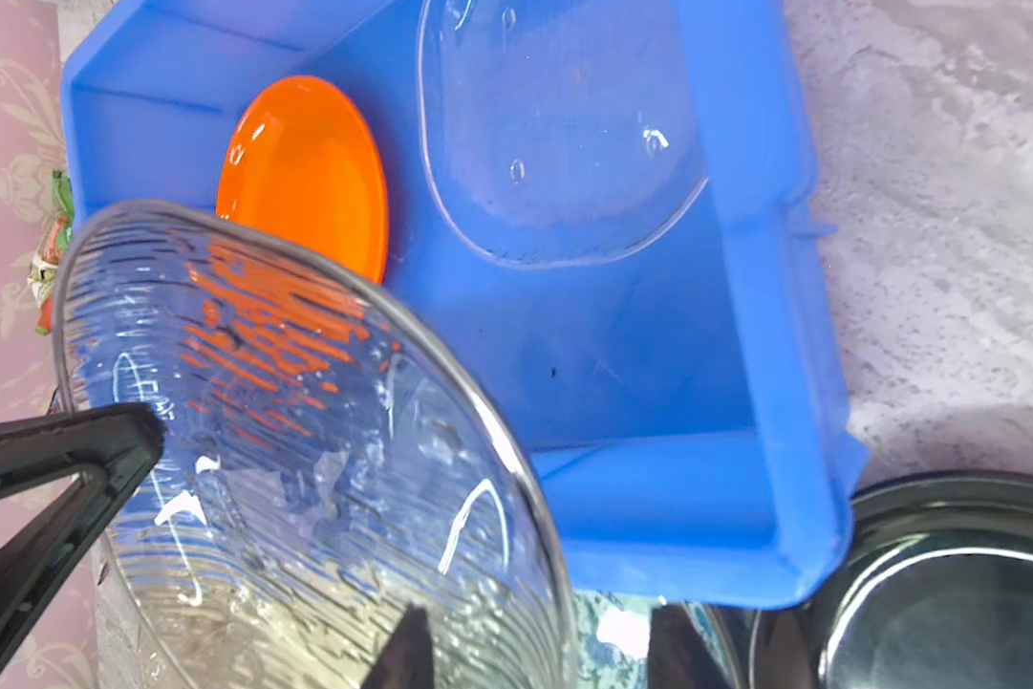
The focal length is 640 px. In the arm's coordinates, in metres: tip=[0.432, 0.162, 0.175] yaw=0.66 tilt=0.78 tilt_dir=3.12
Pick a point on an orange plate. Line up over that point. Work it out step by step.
Orange plate: pixel (299, 177)
Spot straight below the gripper: (809, 430)
Error right in the picture ≈ -0.271 m
Error up in the picture ≈ 0.101 m
Picture right, in the arm's axes = (cos(yaw), sin(yaw)) = (cos(0.66), sin(0.66)) = (0.790, 0.613)
Picture up, in the arm's axes = (-sin(yaw), cos(yaw)) = (-0.613, 0.790)
Move = error right × picture right + error up × picture up = -0.271 × (0.790, 0.613) + 0.101 × (-0.613, 0.790) = (-0.276, -0.086) m
Target = tip + move = (0.432, 0.162) + (-0.276, -0.086) = (0.156, 0.076) m
Length of the move = √((-0.276)² + (-0.086)²) = 0.289 m
Lined up before moving (within 0.02 m)? 0.289 ≥ 0.02, so no
